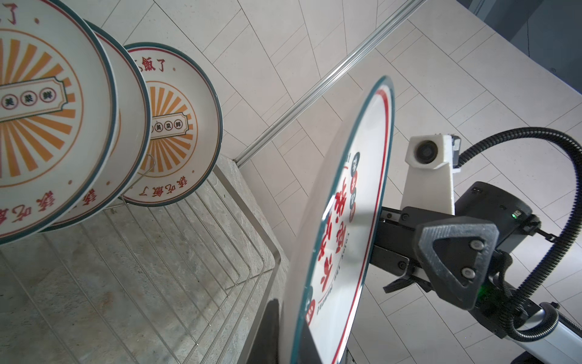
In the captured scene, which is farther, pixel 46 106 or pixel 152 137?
pixel 152 137

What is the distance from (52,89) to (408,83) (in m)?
0.89

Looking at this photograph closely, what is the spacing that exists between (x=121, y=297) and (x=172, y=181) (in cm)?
14.2

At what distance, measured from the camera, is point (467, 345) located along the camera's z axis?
0.58 metres

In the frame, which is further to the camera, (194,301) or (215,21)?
(215,21)

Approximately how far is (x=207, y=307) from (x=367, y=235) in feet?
0.87

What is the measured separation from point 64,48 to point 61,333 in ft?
0.73

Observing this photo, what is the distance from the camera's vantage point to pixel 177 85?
28.2cm

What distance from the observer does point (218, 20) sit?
463mm

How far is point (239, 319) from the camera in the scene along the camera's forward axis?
1.162 feet

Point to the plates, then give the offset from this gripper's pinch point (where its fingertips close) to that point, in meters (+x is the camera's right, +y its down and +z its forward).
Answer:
[47, 126], offset (-0.176, -0.100, 0.060)

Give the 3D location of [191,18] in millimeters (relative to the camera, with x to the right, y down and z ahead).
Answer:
(-191, -350, 434)

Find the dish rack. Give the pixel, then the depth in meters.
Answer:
[176, 252], 0.335 meters

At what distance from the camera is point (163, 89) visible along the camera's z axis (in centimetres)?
28.4

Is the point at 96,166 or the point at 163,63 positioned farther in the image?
the point at 163,63

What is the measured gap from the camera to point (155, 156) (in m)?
0.29

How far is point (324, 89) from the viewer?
2.645 feet

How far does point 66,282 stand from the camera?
7.98 inches

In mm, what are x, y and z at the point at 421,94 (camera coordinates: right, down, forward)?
(483, -321, 699)
